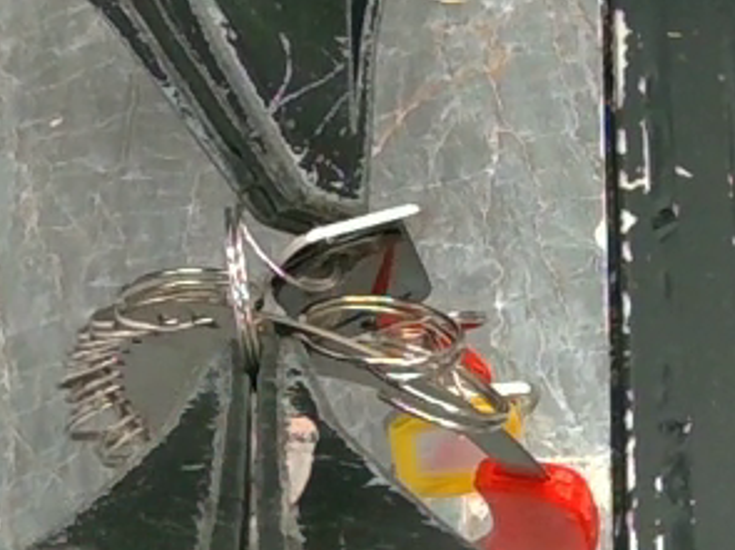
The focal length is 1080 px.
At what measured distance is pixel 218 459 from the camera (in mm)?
101

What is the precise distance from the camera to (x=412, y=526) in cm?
8.6

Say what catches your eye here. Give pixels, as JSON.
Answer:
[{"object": "keys", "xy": [536, 513]}]

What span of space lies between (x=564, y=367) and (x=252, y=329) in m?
0.251

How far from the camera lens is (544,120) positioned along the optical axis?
1.385ft

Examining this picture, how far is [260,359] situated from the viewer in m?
0.137

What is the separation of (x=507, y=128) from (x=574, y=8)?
62mm

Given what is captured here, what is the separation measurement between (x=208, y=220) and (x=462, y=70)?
118 millimetres

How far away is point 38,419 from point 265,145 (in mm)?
278

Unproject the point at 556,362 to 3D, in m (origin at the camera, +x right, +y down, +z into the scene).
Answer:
(0.064, 0.030, 0.382)

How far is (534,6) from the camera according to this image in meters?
0.445

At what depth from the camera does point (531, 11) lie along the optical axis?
444 millimetres

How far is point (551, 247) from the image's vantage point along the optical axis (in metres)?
0.400

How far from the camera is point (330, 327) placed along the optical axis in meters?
0.152

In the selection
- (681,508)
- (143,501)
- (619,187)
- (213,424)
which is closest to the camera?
(143,501)

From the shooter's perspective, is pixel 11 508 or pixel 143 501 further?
pixel 11 508

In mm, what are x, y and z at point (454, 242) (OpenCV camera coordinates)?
(31, -12, 405)

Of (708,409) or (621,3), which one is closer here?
(708,409)
